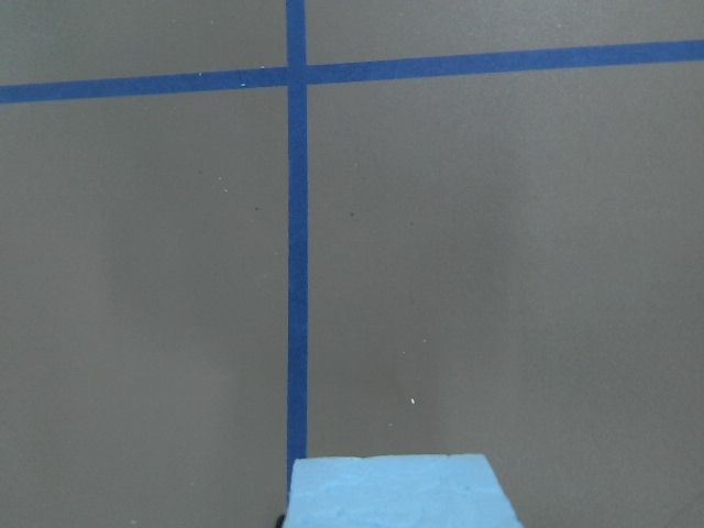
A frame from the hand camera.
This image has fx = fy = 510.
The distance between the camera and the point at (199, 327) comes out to 26.3 centimetres.
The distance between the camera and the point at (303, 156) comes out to 26.1 centimetres.
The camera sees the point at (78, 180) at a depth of 27.4 centimetres.
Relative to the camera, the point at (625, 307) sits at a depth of 24.2 centimetres.
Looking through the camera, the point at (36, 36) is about 28.1 centimetres away.
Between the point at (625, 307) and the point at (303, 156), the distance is 17.4 centimetres.
